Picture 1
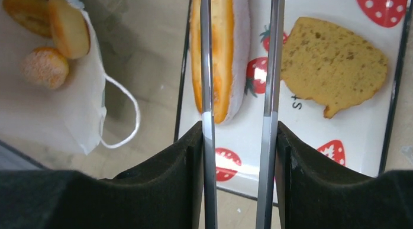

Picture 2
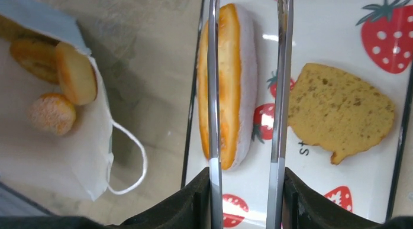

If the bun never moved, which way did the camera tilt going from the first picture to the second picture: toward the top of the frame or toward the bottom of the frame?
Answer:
toward the top of the frame
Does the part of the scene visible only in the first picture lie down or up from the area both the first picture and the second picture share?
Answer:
down
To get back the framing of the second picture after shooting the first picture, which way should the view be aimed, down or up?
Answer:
up
